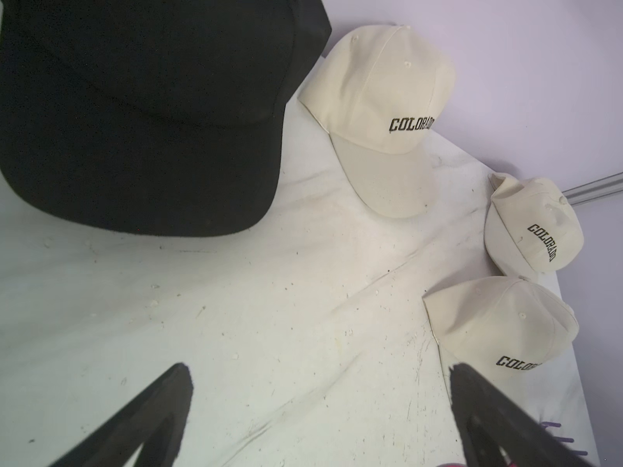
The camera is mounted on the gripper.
1. Is the spot at (363, 36) or the black caps at (137, 122) the nearer one?
black caps at (137, 122)
2. Is the spot at (139, 241) or the spot at (540, 44) the nearer one?
spot at (139, 241)
3. How far is the spot at (21, 381) from me, looking through this camera (centimeters)?
15.2
4. Which is the more distant of the spot at (43, 415) and the spot at (336, 411)?
spot at (336, 411)
5. How far from the camera would you say the spot at (173, 251) is (centimeters)?
20.4
6. Find the real distance, not the image one, between the black caps at (137, 122) and the spot at (336, 411). Measure in centimeters.
26.5
